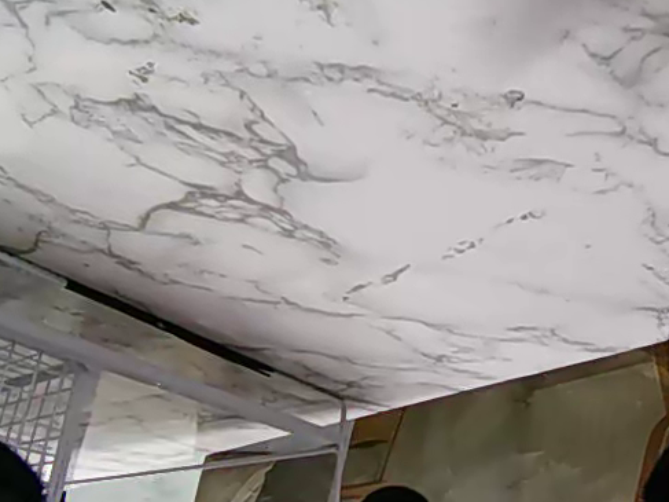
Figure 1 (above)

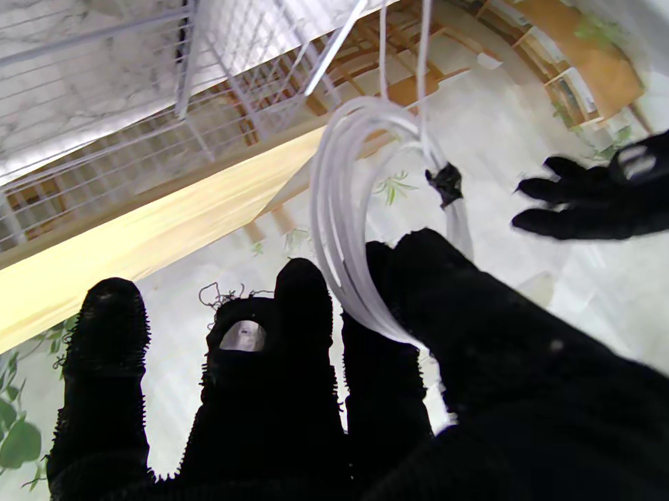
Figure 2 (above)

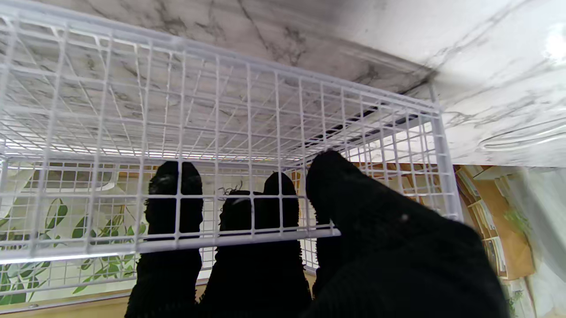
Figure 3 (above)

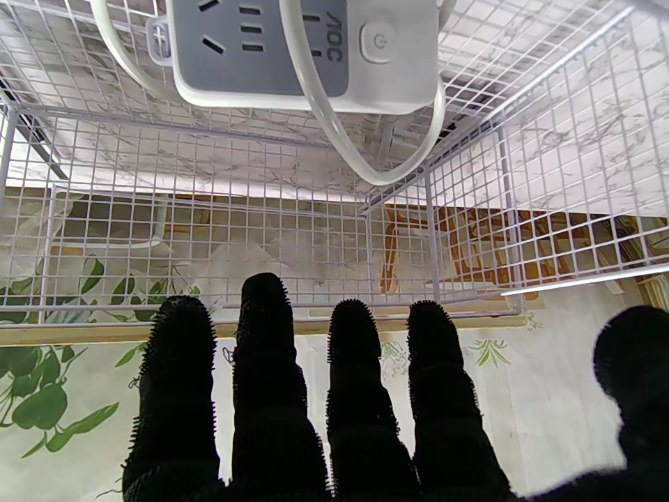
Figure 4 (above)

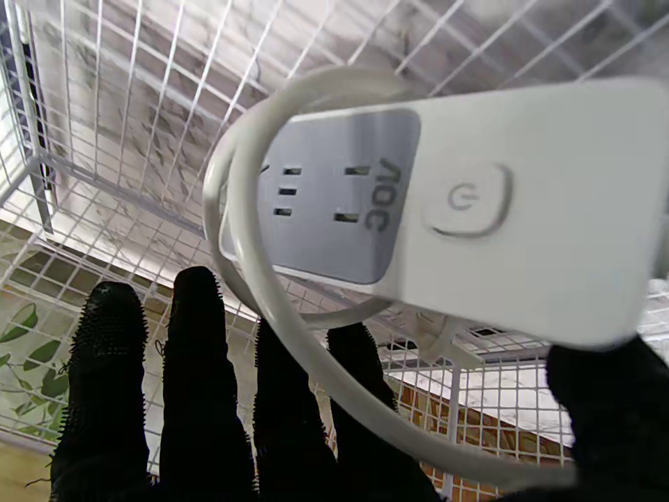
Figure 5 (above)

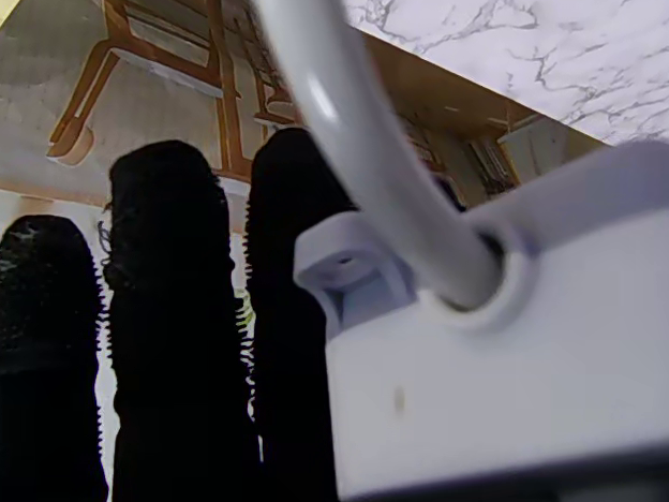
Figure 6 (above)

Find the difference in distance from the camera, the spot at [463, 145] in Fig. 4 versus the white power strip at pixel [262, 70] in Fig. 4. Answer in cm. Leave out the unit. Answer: 18.5
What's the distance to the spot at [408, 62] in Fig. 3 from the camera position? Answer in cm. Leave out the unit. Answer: 16.1
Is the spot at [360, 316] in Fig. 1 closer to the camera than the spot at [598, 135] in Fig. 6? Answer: Yep
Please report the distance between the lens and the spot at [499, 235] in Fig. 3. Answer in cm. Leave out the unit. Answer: 80.8
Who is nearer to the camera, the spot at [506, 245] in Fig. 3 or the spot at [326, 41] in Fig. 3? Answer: spot at [326, 41] in Fig. 3
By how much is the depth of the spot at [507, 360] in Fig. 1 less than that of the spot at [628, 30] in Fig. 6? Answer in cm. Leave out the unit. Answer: 7.1
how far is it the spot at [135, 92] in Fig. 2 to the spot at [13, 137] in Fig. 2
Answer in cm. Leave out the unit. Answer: 13.0
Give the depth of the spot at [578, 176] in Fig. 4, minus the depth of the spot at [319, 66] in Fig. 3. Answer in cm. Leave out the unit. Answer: 30.3
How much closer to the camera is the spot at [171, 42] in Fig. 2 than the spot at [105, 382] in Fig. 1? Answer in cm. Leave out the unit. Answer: 15.8
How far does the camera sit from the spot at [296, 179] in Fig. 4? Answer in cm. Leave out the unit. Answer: 47.6
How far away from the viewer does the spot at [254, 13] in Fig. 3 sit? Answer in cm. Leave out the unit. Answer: 11.5
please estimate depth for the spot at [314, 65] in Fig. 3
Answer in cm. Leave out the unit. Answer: 15.8
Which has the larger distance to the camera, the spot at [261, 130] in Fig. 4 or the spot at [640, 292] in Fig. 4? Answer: spot at [640, 292] in Fig. 4
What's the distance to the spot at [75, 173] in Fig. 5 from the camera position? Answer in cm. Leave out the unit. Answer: 22.3
